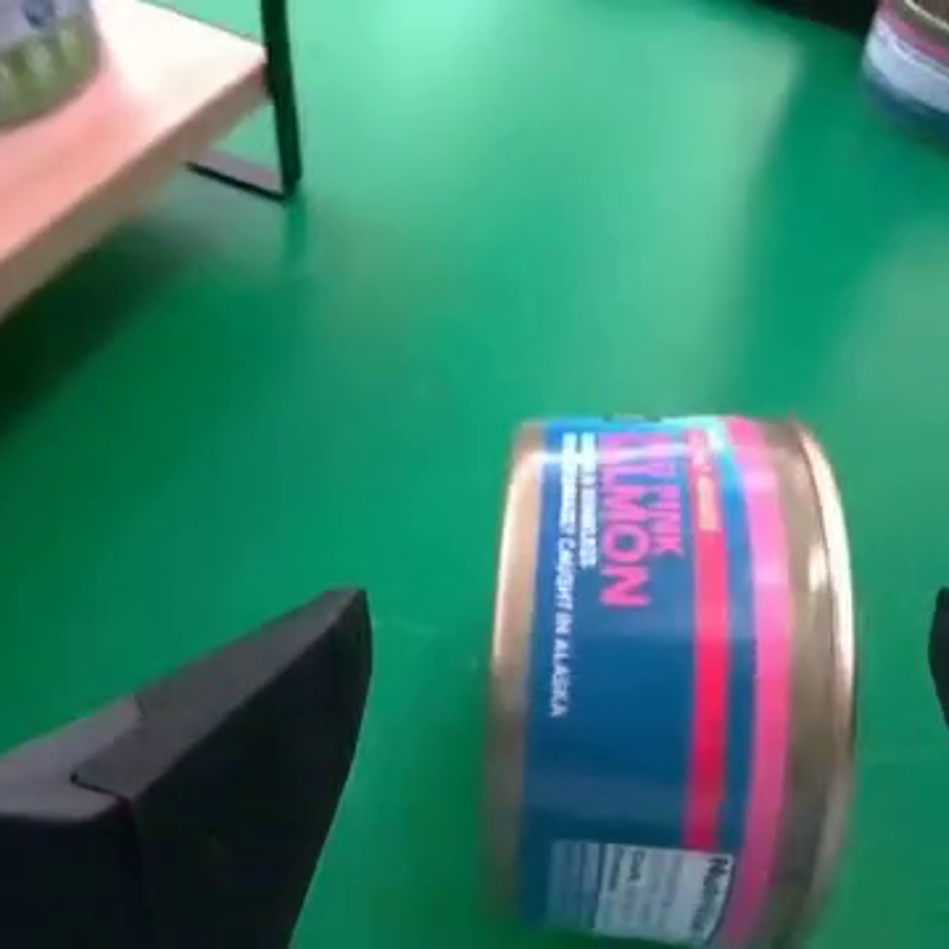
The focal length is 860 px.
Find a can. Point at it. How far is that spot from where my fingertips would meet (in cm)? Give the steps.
Where the fingertips would meet: at (663, 631), depth ≈ 11.0 cm
Can: at (676, 670), depth ≈ 10.0 cm
Forward = object depth − fingertip depth = 10.0 − 11.0 = -1.0 cm
Right of the fingertips ≈ 0.1 cm
Down from the fingertips ≈ 0.3 cm
Distance = √(forward² + right² + down²) = √((-1.0)² + 0.1² + 0.3²) = 1.0 cm
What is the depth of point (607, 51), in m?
0.353
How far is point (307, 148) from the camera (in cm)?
28.2
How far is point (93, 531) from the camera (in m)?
0.186
